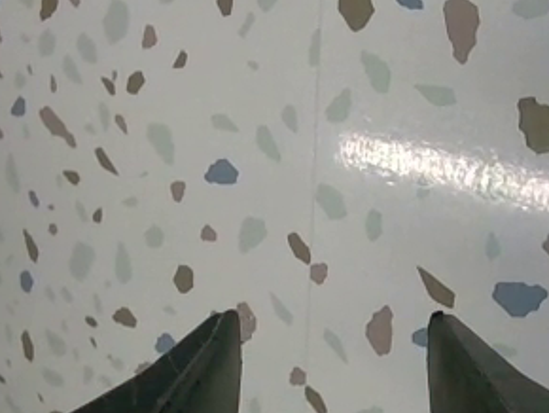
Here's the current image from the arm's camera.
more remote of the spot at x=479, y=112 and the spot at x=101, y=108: The spot at x=101, y=108
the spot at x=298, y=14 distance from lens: 27 cm
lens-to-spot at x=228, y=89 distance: 30 cm
